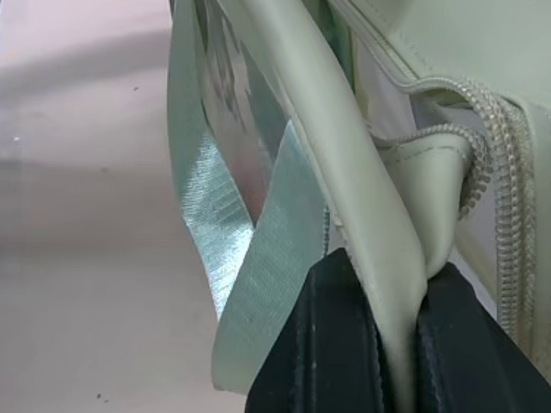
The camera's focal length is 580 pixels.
**Question:** what's the gap in depth from the spot at pixel [365, 381] to the spot at pixel [44, 300]
Give it in centimeters. Roughly is fine. Spell it out.
**Answer:** Twenty-three centimetres.

**Question:** Please compare the spot at pixel [34, 141] and the spot at pixel [381, 380] and say which is nearer to the camera.
**Answer:** The spot at pixel [381, 380].

**Question:** Okay, the zipper at [503, 170] versus the spot at pixel [264, 21]: which one's closer to the camera?
**Answer:** The zipper at [503, 170].

**Question:** Measure the zipper at [503, 170] to the spot at pixel [44, 101], straight line. Give it in centimeters. Roughly is fine. Spell it out.
**Answer:** Forty-one centimetres.

